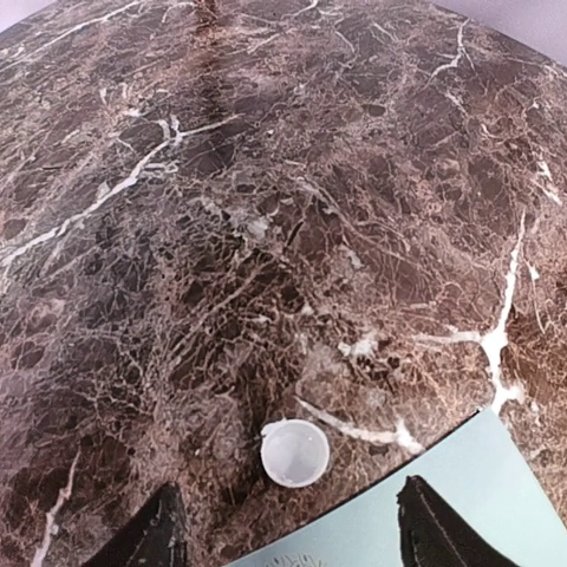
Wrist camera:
| end effector to the small white cap seen at x=295, y=451 axial | 0.05 meters |
